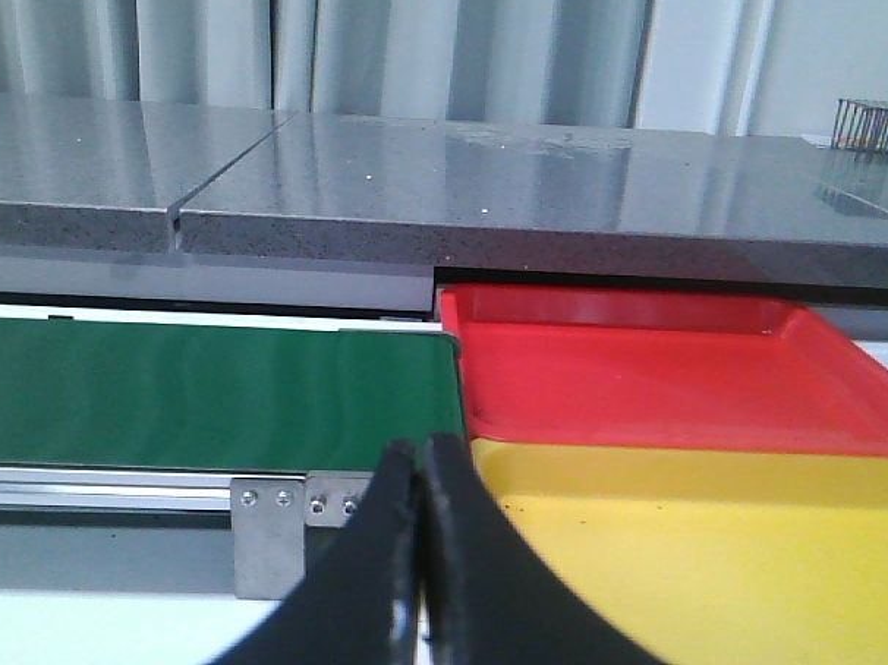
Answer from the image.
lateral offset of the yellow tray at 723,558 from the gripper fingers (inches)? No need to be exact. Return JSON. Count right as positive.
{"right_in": 6}

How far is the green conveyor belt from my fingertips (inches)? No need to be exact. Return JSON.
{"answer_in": 13}

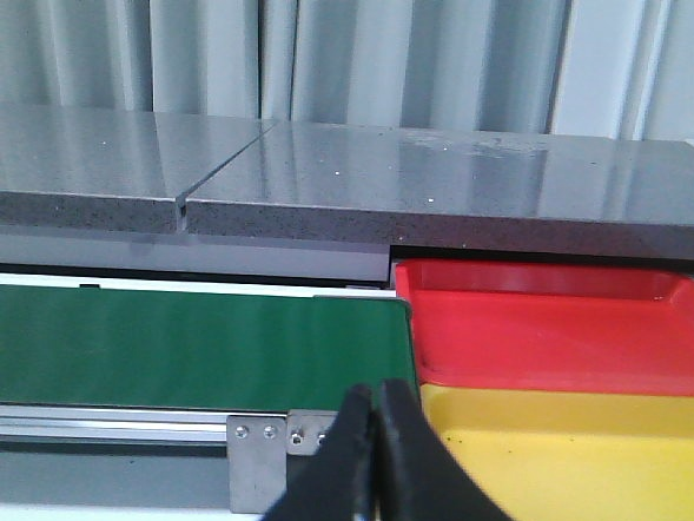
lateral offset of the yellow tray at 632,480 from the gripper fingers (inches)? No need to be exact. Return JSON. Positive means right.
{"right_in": 6}

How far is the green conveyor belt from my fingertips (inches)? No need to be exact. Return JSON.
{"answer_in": 13}

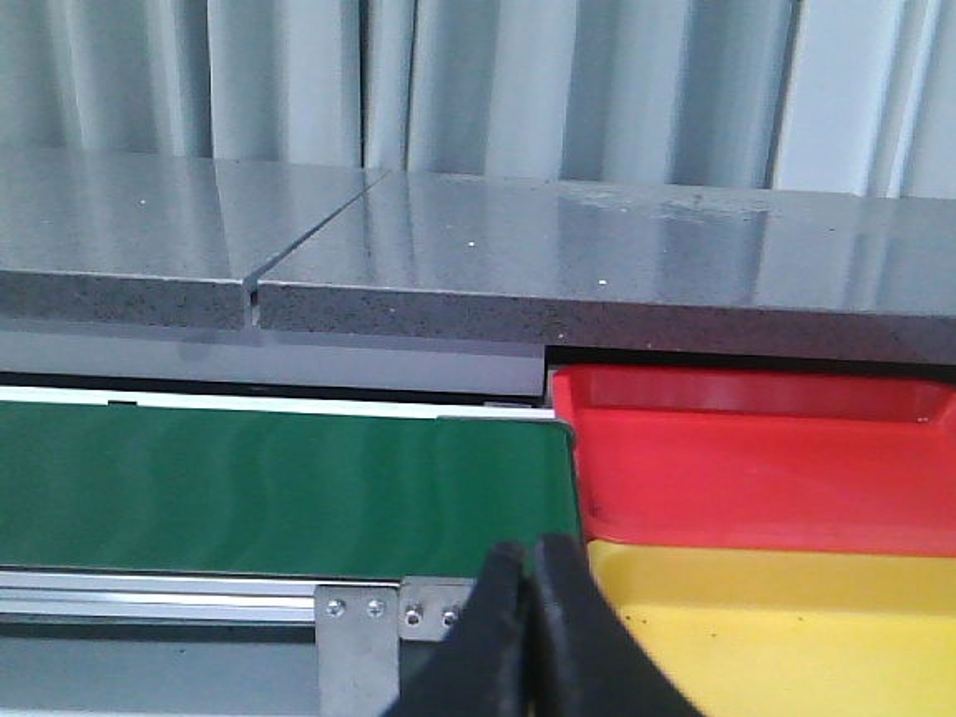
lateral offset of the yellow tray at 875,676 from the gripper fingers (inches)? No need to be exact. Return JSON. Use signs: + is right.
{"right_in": 6}

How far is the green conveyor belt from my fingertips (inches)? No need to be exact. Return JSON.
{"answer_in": 13}

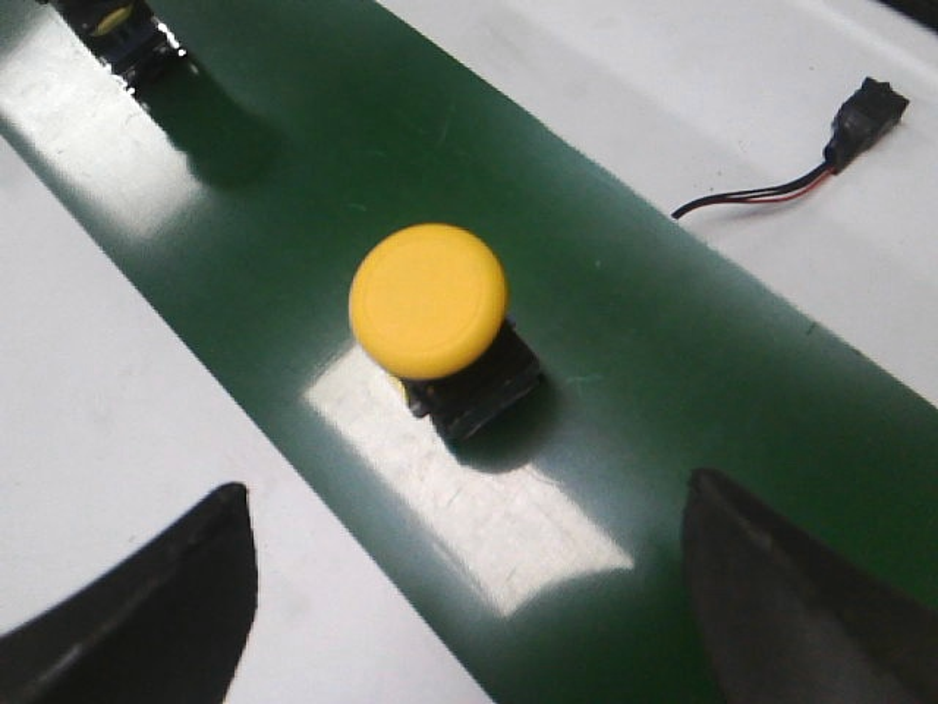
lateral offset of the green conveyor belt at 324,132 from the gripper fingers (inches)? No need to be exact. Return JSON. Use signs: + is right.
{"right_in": -2}

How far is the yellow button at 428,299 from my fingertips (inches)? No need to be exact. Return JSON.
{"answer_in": 3}

